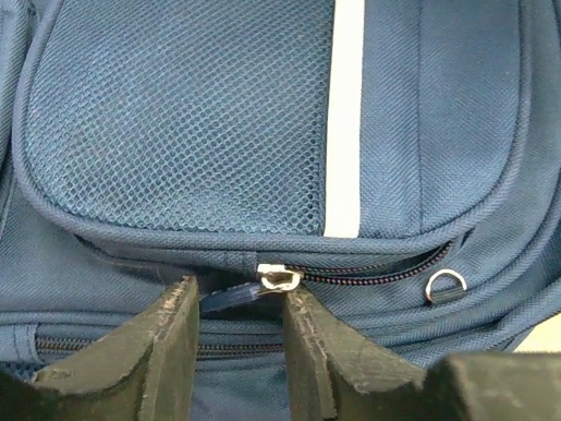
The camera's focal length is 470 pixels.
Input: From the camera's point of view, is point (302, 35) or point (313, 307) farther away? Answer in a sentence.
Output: Comparing point (302, 35) and point (313, 307), the more distant object is point (302, 35).
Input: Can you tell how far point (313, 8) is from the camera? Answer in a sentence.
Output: In this image, the depth of point (313, 8) is roughly 15.7 centimeters.
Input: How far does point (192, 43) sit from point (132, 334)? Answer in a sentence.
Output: As the crow flies, point (132, 334) to point (192, 43) is 9.6 centimeters.
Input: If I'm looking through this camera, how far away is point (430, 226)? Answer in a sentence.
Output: In this image, the depth of point (430, 226) is roughly 13.3 centimeters.
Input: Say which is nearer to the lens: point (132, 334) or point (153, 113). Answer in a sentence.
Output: Of point (132, 334) and point (153, 113), nearest the camera position is point (132, 334).
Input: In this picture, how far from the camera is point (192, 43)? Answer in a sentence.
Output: Measured from the camera, point (192, 43) is 14.9 centimeters away.
